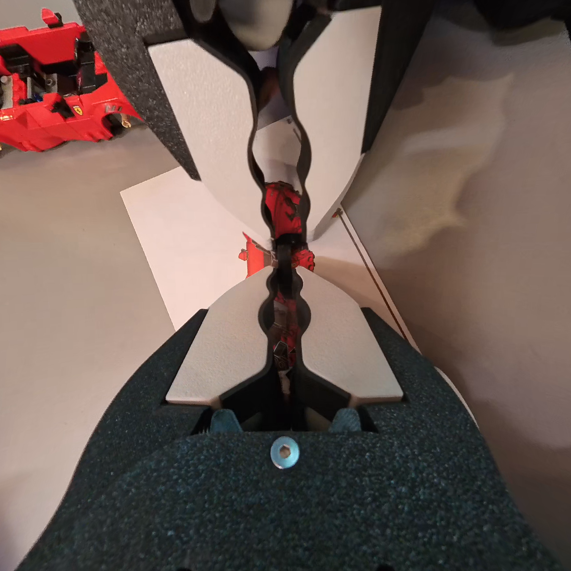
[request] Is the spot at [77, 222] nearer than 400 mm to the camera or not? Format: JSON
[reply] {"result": true}
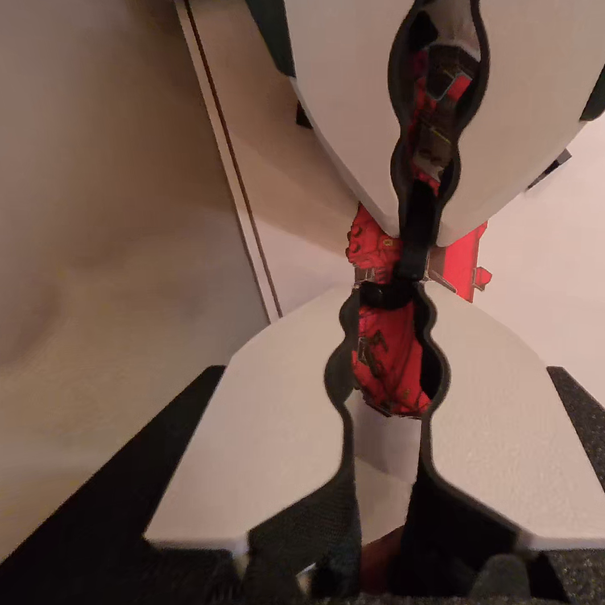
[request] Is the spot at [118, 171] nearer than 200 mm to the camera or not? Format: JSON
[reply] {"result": true}
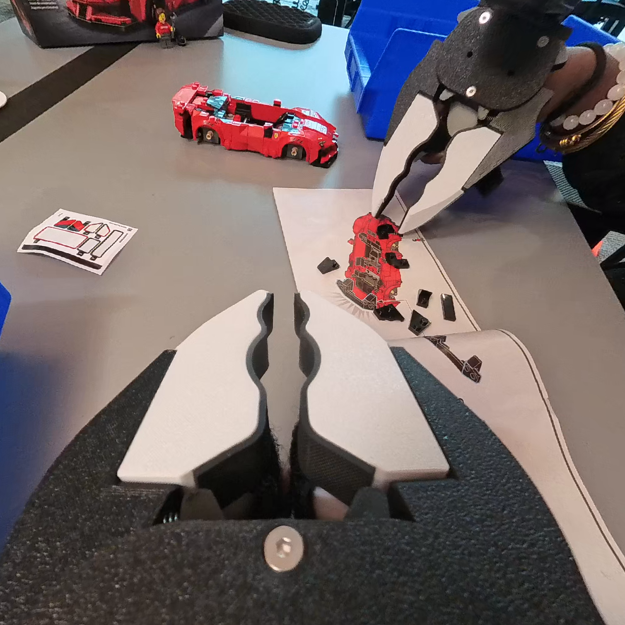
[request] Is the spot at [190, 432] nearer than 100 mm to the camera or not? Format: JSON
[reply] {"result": true}
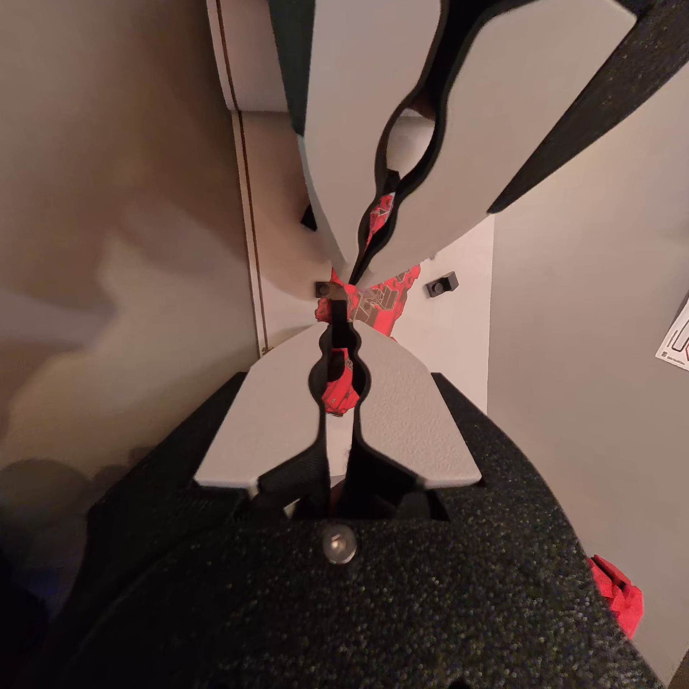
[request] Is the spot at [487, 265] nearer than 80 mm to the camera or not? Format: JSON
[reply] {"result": false}
